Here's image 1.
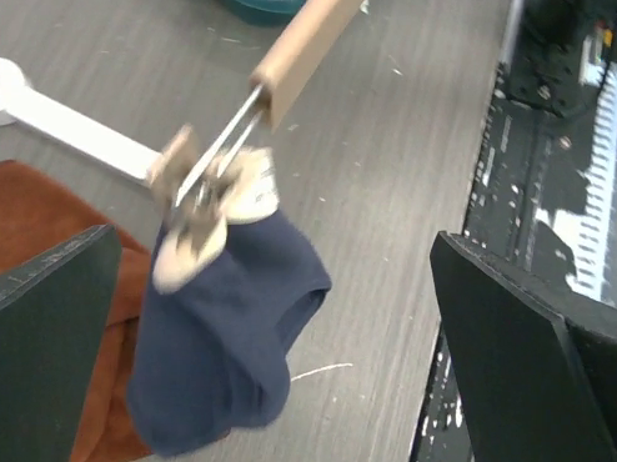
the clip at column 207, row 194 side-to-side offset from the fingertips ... 2.0 centimetres to the left
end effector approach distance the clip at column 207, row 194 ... 2.2 centimetres
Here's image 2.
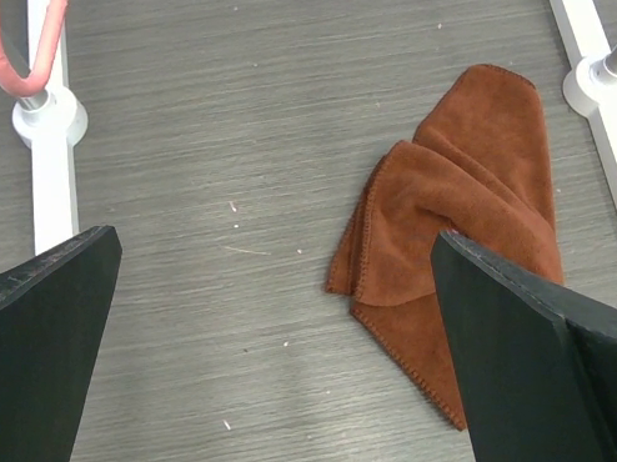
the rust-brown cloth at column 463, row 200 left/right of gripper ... right
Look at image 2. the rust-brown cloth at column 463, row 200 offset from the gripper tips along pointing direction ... 15.4 centimetres
